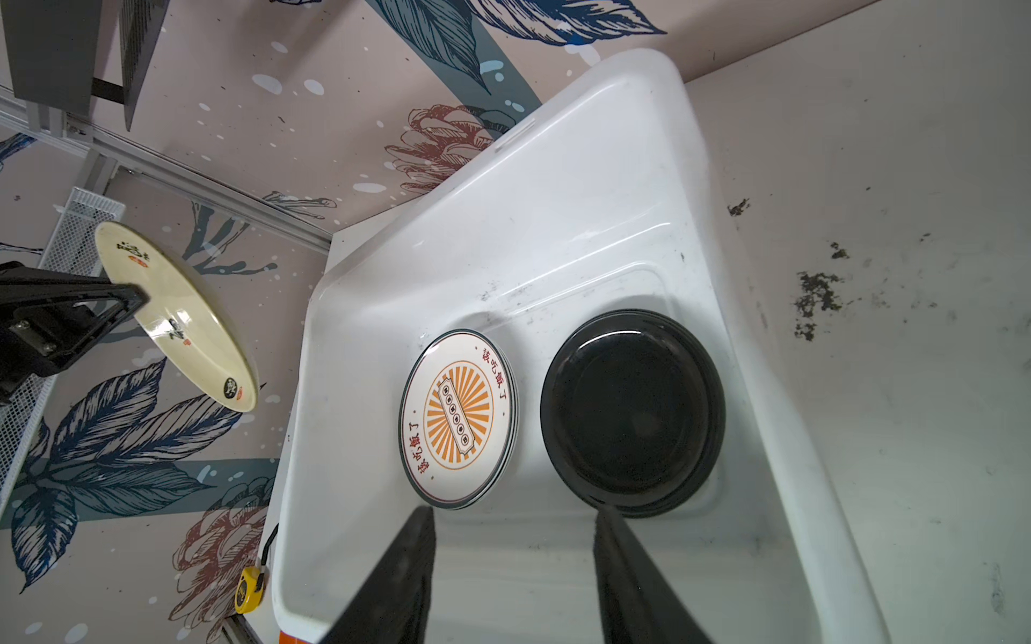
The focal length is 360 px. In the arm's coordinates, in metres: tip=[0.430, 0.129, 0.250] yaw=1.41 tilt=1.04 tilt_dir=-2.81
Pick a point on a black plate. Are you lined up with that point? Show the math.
Black plate: at (631, 396)
Where the gripper would land if lowered vertically: (711, 492)
Gap right in the picture ~ -0.043 m
Gap up in the picture ~ 0.067 m
Picture right, in the arm's axes = (cos(yaw), sin(yaw)) = (cos(1.41), sin(1.41)) = (0.160, 0.987)
Picture up, in the arm's axes = (-sin(yaw), cos(yaw)) = (-0.987, 0.160)
Move = gap right * picture right + gap up * picture up = -0.043 * (0.160, 0.987) + 0.067 * (-0.987, 0.160) = (-0.073, -0.032) m
New position = tip + move = (0.430, 0.129) + (-0.073, -0.032) = (0.357, 0.097) m
Distance to move = sqrt((-0.073)**2 + (-0.032)**2) = 0.080 m
Lined up (within 0.02 m)? 0.080 >= 0.02, so no
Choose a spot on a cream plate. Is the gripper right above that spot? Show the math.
Cream plate: at (184, 320)
Where the gripper would land if lowered vertically: (711, 492)
Gap right in the picture ~ -0.308 m
Gap up in the picture ~ 0.121 m
Picture right, in the arm's axes = (cos(yaw), sin(yaw)) = (cos(1.41), sin(1.41)) = (0.160, 0.987)
Picture up, in the arm's axes = (-sin(yaw), cos(yaw)) = (-0.987, 0.160)
Move = gap right * picture right + gap up * picture up = -0.308 * (0.160, 0.987) + 0.121 * (-0.987, 0.160) = (-0.169, -0.285) m
New position = tip + move = (0.430, 0.129) + (-0.169, -0.285) = (0.261, -0.156) m
Distance to move = sqrt((-0.169)**2 + (-0.285)**2) = 0.331 m
Lined up (within 0.02 m)? 0.331 >= 0.02, so no
